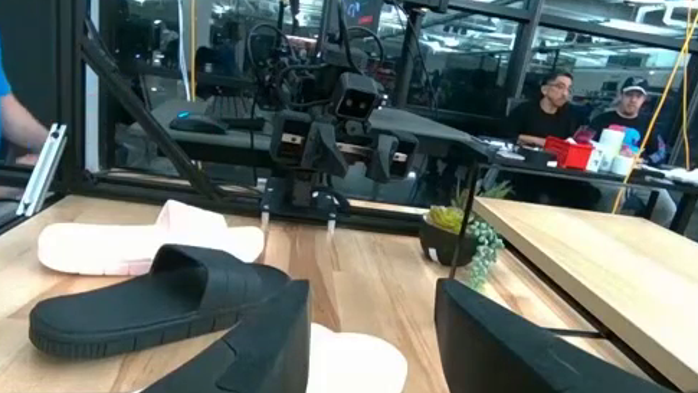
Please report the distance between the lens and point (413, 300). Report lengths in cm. 56 cm
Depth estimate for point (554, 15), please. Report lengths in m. 3.77 m
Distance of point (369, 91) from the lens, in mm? 600 mm
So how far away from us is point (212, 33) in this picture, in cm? 350 cm
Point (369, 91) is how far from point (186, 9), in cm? 334 cm
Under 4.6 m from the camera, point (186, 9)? Yes
